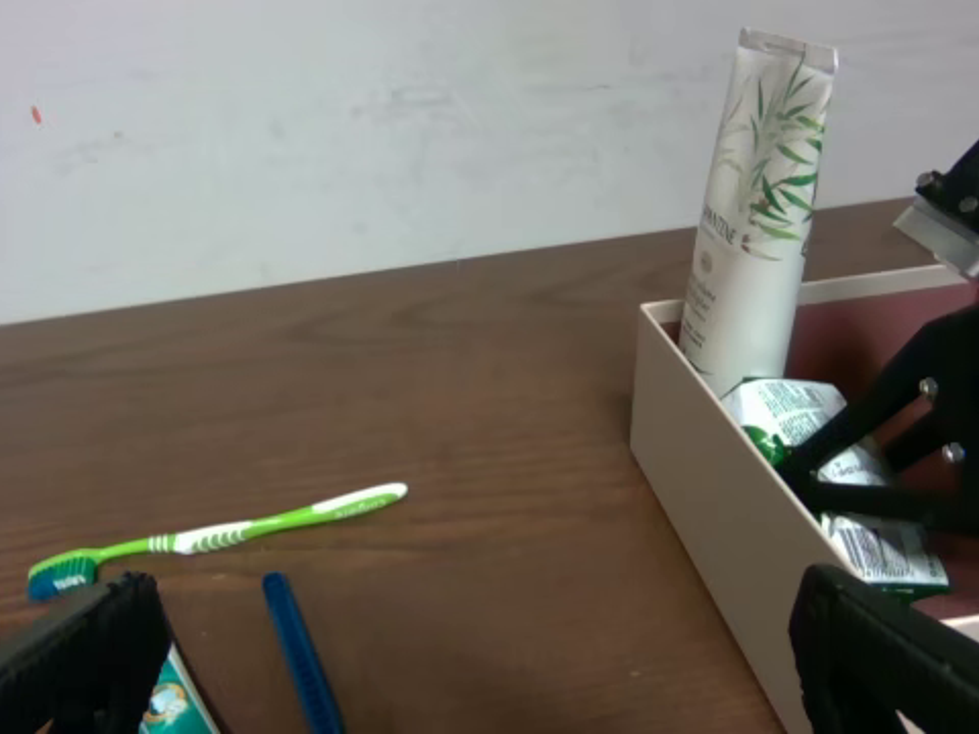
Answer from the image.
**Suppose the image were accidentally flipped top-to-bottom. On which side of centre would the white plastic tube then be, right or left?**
right

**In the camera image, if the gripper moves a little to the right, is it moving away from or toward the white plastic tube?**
toward

